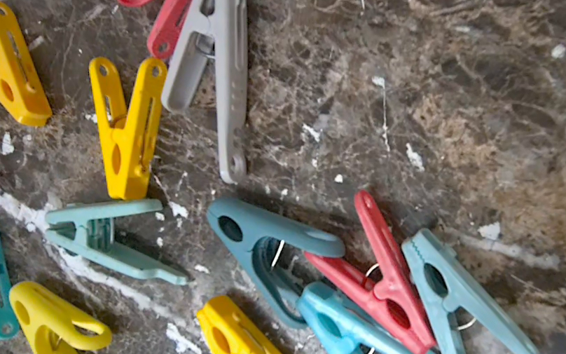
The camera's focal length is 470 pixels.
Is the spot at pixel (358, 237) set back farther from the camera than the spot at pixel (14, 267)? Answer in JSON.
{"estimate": false}
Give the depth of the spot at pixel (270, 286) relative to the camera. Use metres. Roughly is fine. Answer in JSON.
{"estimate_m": 0.18}
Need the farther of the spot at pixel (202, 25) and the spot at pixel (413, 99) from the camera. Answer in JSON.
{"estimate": "spot at pixel (202, 25)"}
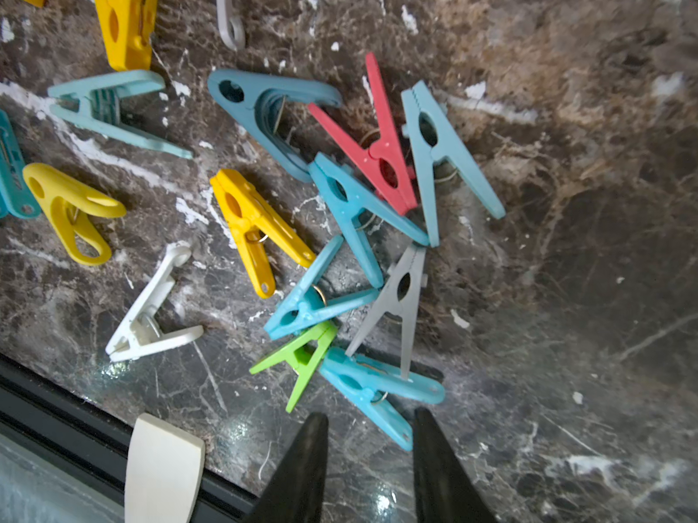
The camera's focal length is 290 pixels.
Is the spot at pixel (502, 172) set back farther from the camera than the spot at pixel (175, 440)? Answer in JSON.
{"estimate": false}
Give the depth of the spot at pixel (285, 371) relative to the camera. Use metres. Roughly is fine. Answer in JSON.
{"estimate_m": 0.16}
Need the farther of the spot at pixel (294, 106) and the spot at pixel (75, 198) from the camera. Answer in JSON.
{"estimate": "spot at pixel (75, 198)"}
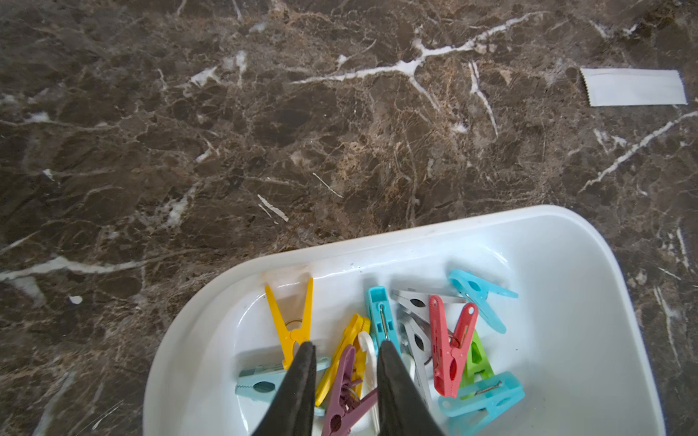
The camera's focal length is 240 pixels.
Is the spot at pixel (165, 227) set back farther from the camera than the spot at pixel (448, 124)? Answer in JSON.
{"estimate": false}
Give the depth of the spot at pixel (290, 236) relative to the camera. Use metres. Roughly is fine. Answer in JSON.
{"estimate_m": 0.17}
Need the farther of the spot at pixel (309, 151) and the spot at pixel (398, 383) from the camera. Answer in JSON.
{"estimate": "spot at pixel (309, 151)"}
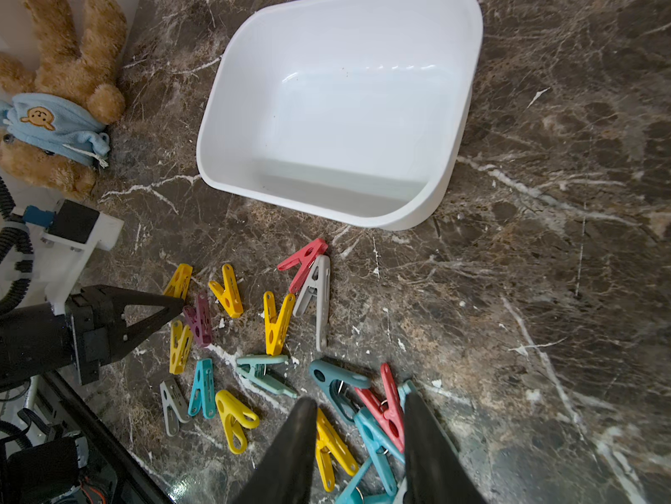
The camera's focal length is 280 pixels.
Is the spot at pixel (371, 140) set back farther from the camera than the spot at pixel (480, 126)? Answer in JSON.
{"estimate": true}
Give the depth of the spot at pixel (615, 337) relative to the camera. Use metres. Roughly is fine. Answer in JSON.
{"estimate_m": 0.16}
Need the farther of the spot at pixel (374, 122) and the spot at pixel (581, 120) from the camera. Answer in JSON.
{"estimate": "spot at pixel (374, 122)"}
